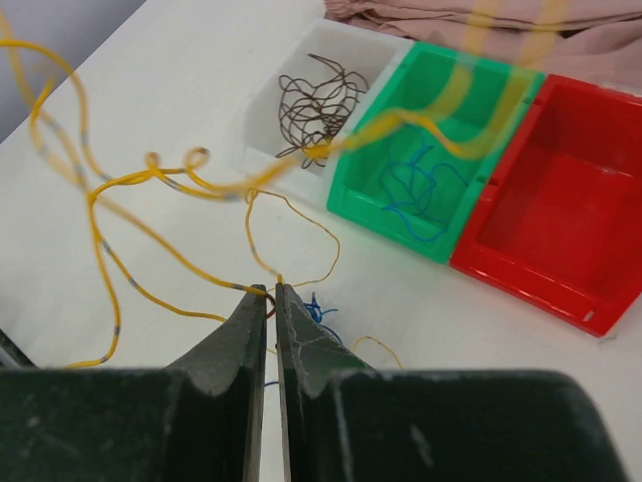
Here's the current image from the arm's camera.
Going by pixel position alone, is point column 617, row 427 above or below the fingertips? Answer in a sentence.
Point column 617, row 427 appears below the fingertips in the image.
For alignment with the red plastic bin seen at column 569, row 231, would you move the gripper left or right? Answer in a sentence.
Relative to my fingers, the red plastic bin seen at column 569, row 231 is on my right.
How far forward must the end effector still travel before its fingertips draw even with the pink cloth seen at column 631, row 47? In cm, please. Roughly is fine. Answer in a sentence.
The axial distance from the jaws to the pink cloth seen at column 631, row 47 is 29 centimeters.
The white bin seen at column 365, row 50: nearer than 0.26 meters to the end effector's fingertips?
No.
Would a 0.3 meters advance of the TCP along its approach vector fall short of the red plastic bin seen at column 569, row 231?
No.
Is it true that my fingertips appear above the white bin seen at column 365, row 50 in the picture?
No.
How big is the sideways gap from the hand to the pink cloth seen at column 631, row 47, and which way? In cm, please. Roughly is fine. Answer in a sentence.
For the fingers to line up with the pink cloth seen at column 631, row 47, the hand should shift 32 centimeters right.
